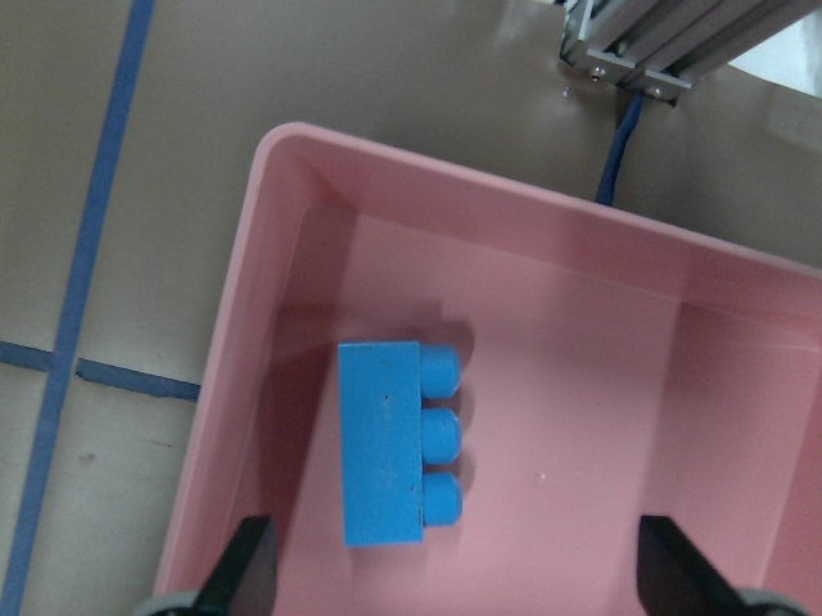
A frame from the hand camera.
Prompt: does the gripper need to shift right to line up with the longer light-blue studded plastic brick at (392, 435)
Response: Nope

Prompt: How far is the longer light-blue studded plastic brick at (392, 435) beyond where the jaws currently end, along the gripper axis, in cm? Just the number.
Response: 12.1

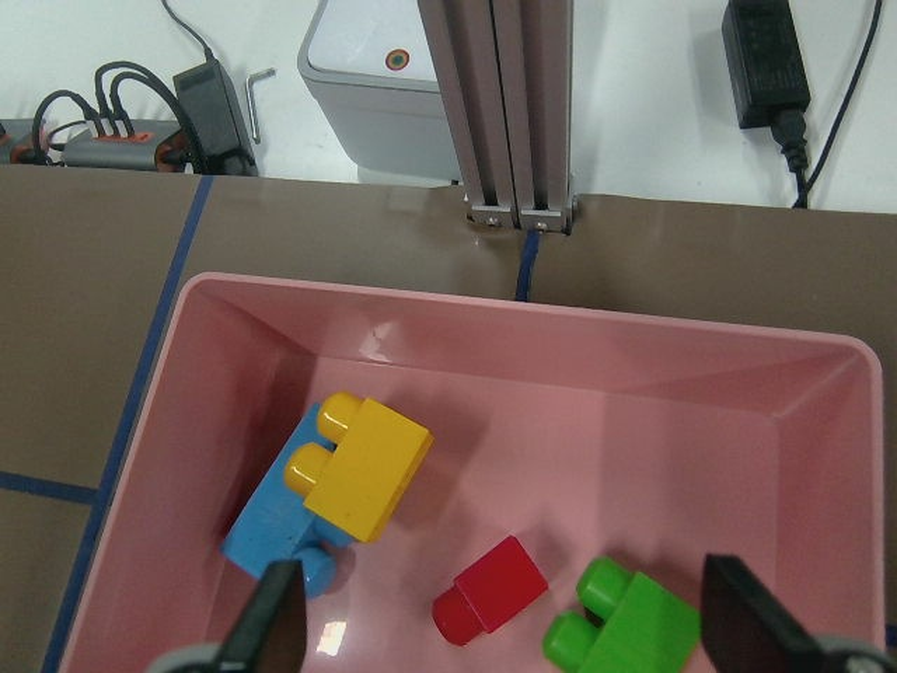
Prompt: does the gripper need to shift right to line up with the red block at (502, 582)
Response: Yep

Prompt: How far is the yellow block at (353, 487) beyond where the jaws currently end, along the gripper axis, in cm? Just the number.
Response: 15.9

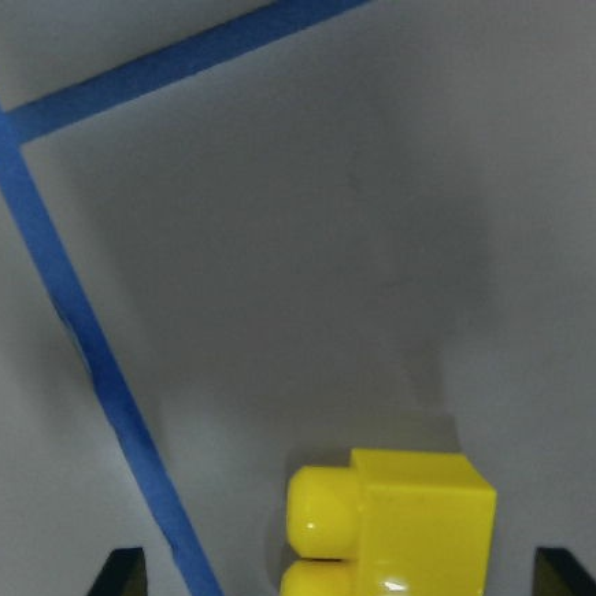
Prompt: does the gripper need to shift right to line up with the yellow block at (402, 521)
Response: Yep

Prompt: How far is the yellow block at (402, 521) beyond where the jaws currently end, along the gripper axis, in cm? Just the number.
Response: 0.9

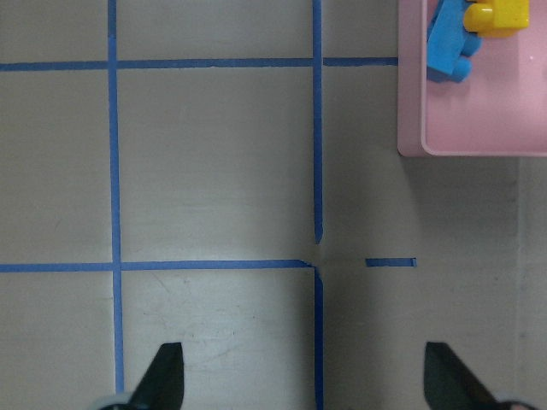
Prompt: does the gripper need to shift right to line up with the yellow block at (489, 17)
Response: Yep

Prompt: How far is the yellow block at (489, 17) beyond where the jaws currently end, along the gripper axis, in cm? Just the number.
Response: 26.8

